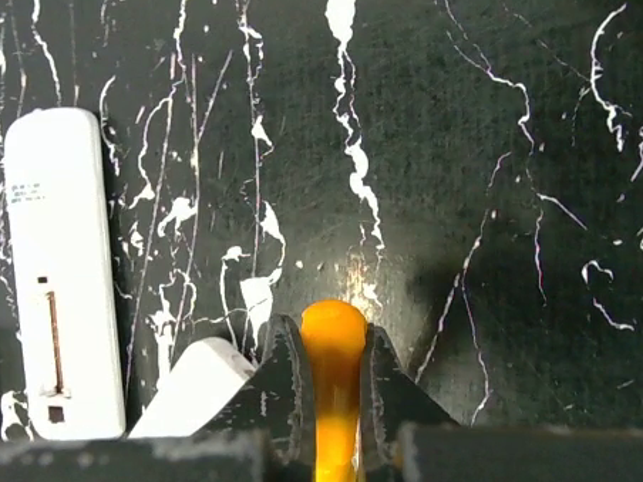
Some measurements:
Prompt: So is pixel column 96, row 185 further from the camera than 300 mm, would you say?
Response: No

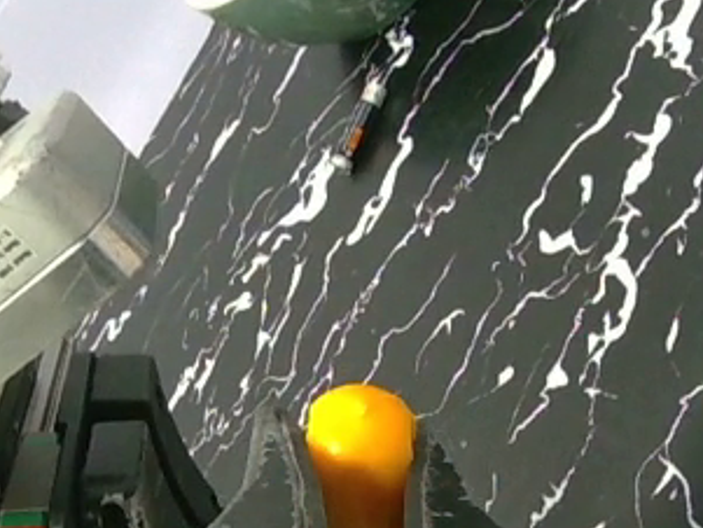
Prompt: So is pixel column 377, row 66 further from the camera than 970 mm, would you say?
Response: No

